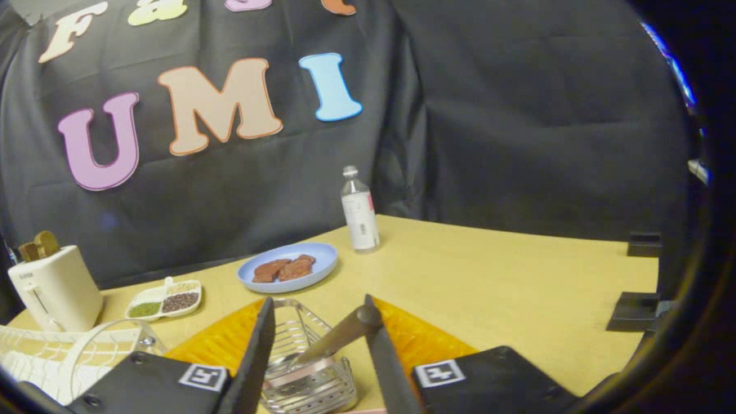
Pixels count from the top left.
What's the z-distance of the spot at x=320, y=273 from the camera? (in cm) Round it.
The spot at x=320, y=273 sits about 43 cm away.
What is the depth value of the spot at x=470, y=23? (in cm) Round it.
It's roughly 78 cm from the lens.
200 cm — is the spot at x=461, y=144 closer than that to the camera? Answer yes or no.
Yes.
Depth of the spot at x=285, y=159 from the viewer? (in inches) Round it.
Estimated at 33 in.
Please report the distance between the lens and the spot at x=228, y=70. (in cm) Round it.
I'd say 69 cm.
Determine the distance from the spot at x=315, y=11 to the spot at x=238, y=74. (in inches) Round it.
21 in
